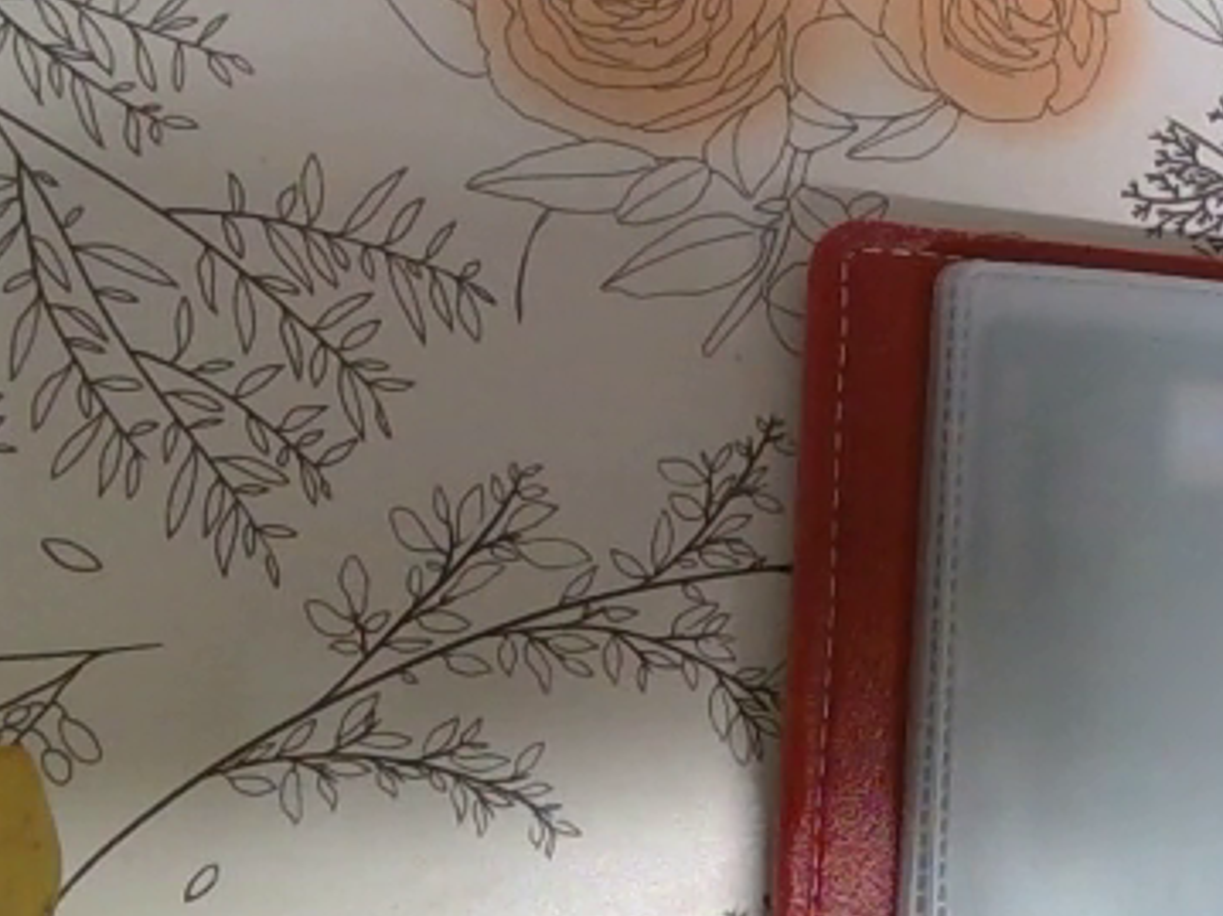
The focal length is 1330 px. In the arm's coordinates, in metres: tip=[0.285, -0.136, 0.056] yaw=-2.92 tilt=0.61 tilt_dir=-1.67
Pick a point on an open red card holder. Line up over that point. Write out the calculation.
Open red card holder: pixel (846, 686)
Spot straight below the gripper: (615, 700)
Offset right in the picture ≈ 0.025 m
Offset up in the picture ≈ 0.001 m
Picture right, in the arm's axes = (cos(yaw), sin(yaw)) = (cos(-2.92), sin(-2.92)) = (-0.976, -0.220)
Picture up, in the arm's axes = (-sin(yaw), cos(yaw)) = (0.220, -0.976)
Move = offset right × picture right + offset up × picture up = 0.025 × (-0.976, -0.220) + 0.001 × (0.220, -0.976) = (-0.024, -0.006) m
Target = tip + move = (0.285, -0.136) + (-0.024, -0.006) = (0.261, -0.142) m
Distance to move = √((-0.024)² + (-0.006)²) = 0.025 m
Lined up before moving (within 0.02 m)? 0.025 ≥ 0.02, so no
